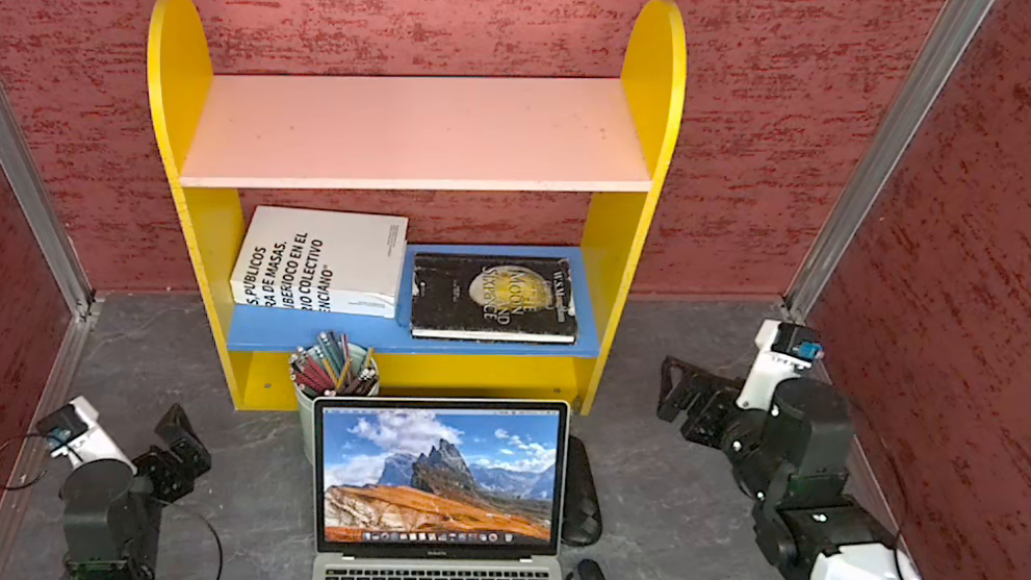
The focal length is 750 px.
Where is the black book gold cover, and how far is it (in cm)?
(456, 298), 101.1 cm
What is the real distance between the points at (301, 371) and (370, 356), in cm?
8.9
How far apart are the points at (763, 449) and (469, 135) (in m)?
0.449
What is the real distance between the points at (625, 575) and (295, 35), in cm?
78.0
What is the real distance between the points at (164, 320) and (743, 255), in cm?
93.4
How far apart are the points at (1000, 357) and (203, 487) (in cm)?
97.4
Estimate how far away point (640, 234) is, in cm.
82.7
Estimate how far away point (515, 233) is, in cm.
116.8
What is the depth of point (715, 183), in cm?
110.0
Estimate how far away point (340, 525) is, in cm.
92.7
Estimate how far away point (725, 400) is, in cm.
73.2
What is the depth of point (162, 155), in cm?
75.9
